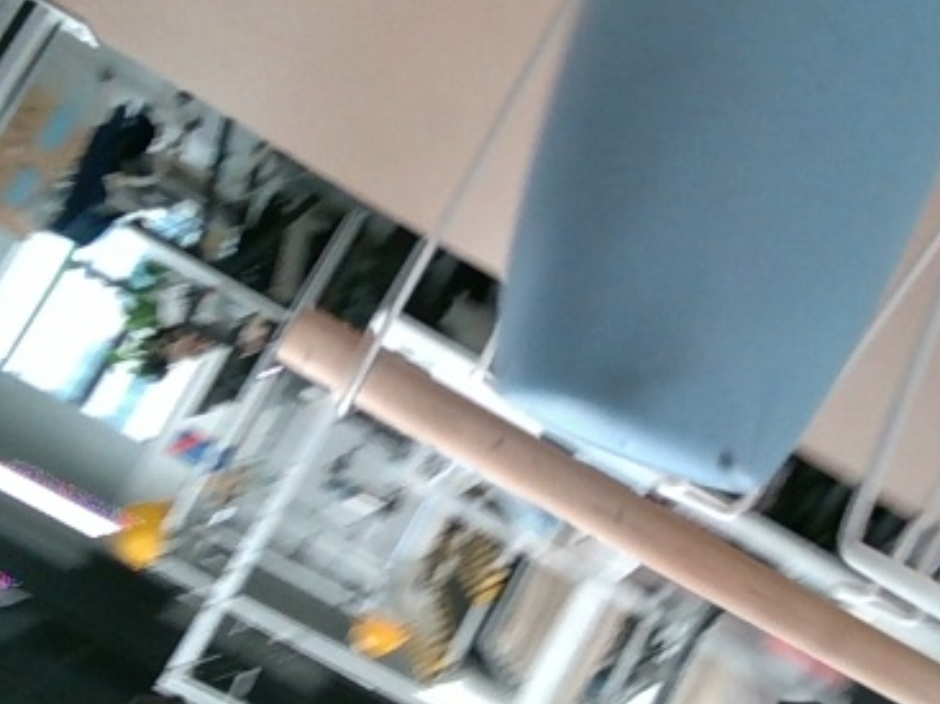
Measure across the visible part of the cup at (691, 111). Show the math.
Actual size ≈ 6.5 cm
Endpoints: (565, 59), (920, 207)
Size in pixels = √((920 - 565)² + (207 - 59)²) = 385 px
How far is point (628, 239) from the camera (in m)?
0.16
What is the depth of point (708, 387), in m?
0.15
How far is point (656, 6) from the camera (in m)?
0.16
